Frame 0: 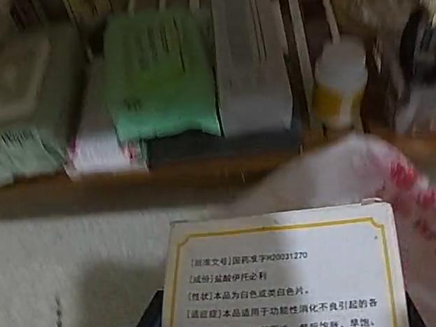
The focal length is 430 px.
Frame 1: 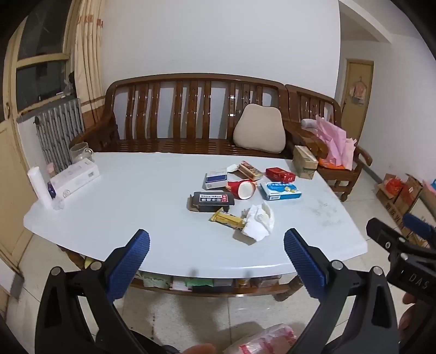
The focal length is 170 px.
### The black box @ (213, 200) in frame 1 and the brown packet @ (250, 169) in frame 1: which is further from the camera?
Depth comparison of the black box @ (213, 200) in frame 1 and the brown packet @ (250, 169) in frame 1: the farther is the brown packet.

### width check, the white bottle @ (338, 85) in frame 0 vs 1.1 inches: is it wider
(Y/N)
Y

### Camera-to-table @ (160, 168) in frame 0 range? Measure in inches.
The distance from the camera to the table @ (160, 168) in frame 0 comes out to 15.6 inches.

